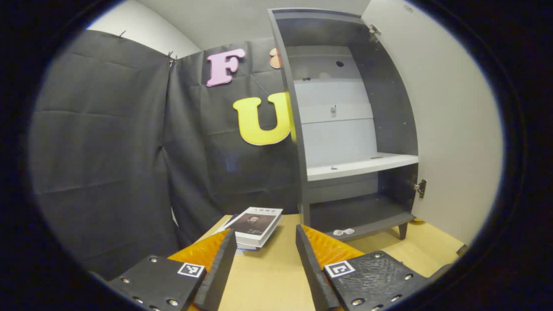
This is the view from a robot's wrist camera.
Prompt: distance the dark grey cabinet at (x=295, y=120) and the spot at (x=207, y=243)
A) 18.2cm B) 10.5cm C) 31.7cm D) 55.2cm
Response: C

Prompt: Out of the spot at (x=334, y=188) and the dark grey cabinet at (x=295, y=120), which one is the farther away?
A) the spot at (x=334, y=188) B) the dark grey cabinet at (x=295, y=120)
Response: A

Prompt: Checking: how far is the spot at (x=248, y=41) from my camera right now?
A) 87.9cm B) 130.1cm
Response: A

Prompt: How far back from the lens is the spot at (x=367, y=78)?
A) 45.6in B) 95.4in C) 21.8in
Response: C

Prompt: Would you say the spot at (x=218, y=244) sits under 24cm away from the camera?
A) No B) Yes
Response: B

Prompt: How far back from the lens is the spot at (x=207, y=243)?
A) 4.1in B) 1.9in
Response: A

